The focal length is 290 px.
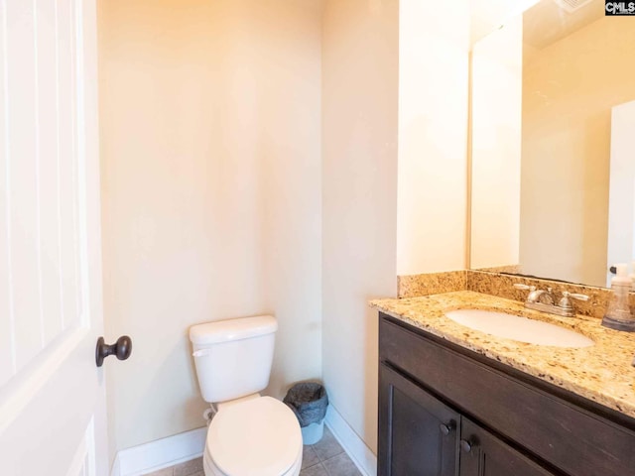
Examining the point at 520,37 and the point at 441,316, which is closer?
the point at 441,316

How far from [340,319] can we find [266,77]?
143cm

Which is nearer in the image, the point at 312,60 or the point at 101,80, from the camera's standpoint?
the point at 101,80

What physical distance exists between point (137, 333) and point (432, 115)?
1708mm

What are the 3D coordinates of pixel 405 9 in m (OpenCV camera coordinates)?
(0.36, -0.93, 1.17)

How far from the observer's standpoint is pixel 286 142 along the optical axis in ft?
5.57

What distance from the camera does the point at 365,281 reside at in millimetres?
1402

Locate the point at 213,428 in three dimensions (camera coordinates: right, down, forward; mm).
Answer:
(-405, 747, 1126)

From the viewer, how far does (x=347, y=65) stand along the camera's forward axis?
1.51 metres

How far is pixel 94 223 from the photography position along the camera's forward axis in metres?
0.66

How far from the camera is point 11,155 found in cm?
35

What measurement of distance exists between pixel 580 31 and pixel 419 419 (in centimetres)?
147

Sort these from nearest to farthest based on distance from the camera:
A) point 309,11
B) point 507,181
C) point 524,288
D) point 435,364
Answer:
point 435,364 → point 524,288 → point 507,181 → point 309,11

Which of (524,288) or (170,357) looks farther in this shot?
(170,357)

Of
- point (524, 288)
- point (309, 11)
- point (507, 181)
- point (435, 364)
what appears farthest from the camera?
point (309, 11)

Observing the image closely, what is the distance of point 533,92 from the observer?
1.16 meters

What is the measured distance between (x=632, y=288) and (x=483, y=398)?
0.59 metres

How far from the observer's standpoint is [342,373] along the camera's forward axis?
5.29 feet

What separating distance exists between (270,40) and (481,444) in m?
2.01

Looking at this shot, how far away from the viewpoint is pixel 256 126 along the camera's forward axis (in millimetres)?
1616

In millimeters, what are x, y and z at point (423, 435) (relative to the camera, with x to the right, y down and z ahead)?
(347, 650, 946)

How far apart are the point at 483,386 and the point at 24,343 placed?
0.92 metres

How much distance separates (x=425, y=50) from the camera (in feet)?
3.99
